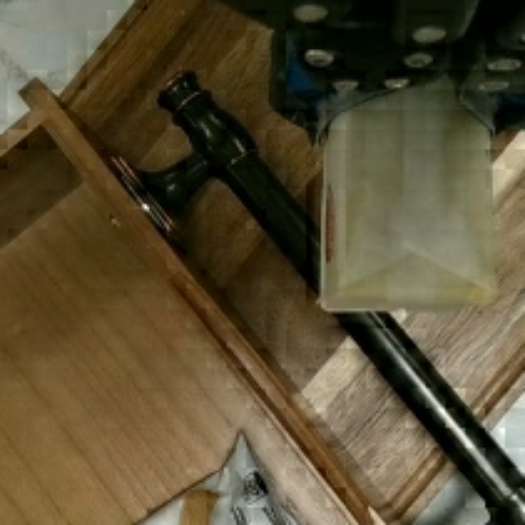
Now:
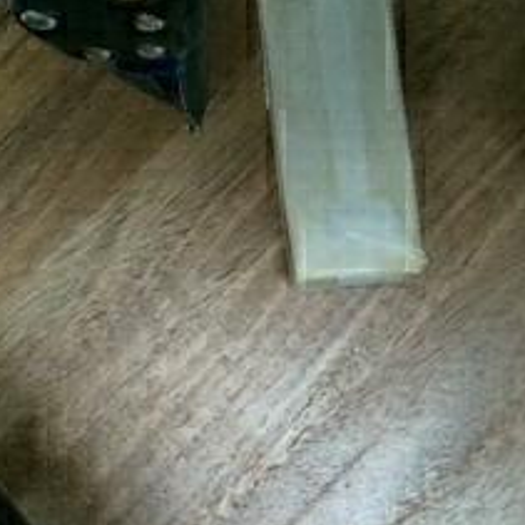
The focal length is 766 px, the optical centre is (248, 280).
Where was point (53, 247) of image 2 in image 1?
[225, 57]
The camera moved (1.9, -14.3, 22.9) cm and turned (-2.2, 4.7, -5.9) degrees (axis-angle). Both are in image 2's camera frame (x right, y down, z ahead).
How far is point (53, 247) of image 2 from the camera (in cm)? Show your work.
Match in image 1: (225, 57)
Lens distortion: small
Without the rotation = (225, 57) rotated by (2.2, -4.7, 5.9) degrees = (186, 19)
Parallax in y = 19 - 247 = -228 px
Pixels from centre = 19 - 280 = -261 px
Depth = (focal length × move down - pixels from centre × move ahead) / parallax = (766 × (-14.3) - (-261) × 22.9) / (-228) = (-10953.8 - (-5976.9)) / (-228) = -4976.9 / (-228) = 21.8 cm
